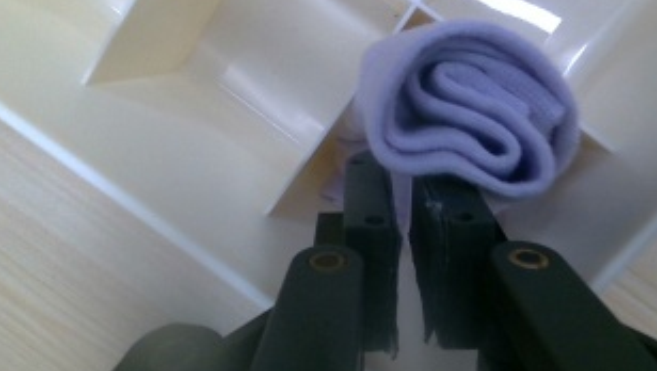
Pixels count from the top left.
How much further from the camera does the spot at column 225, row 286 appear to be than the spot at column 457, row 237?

11.1 cm.

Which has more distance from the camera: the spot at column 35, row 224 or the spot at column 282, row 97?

The spot at column 35, row 224.

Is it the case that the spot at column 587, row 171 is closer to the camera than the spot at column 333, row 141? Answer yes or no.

Yes.

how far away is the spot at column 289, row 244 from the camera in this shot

12.1 cm.

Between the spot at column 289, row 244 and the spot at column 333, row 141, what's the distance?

4.5 cm.

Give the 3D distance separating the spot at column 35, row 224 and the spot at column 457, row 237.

18.2 cm.

